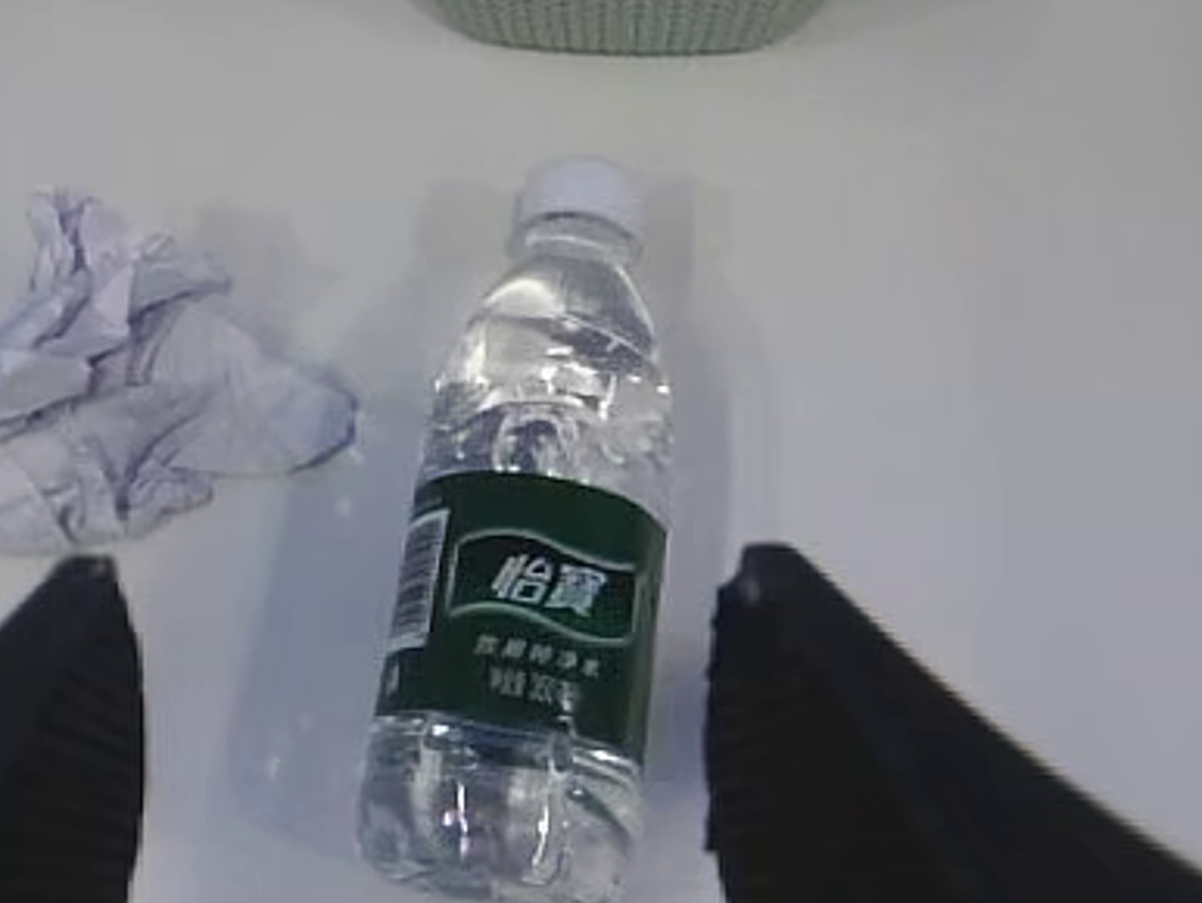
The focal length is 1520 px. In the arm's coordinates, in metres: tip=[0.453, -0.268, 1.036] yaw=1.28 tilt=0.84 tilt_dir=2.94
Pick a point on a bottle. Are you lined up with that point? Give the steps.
Bottle: pixel (502, 786)
Spot straight below the gripper: (499, 801)
Gap right in the image ≈ 0.001 m
Gap up in the image ≈ 0.002 m
Image right, in the arm's axes = (cos(yaw), sin(yaw)) = (cos(1.28), sin(1.28)) = (0.287, 0.958)
Image up, in the arm's axes = (-sin(yaw), cos(yaw)) = (-0.958, 0.287)
Move = gap right × image right + gap up × image up = 0.001 × (0.287, 0.958) + 0.002 × (-0.958, 0.287) = (-0.002, 0.002) m
Goal = tip + move = (0.453, -0.268) + (-0.002, 0.002) = (0.451, -0.266) m
Length of the move = √((-0.002)² + 0.002²) = 0.003 m
Lined up (within 0.02 m)? 0.003 < 0.02, so yes
